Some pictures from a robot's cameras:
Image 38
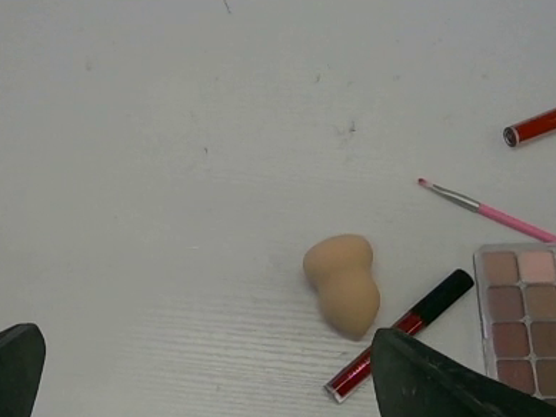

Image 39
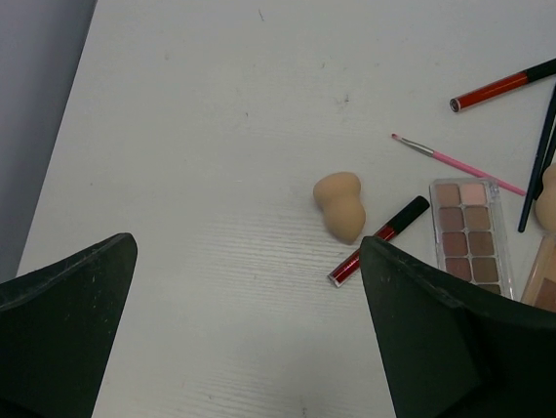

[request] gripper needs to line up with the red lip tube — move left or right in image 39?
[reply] right
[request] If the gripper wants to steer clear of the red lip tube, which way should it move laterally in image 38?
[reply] left
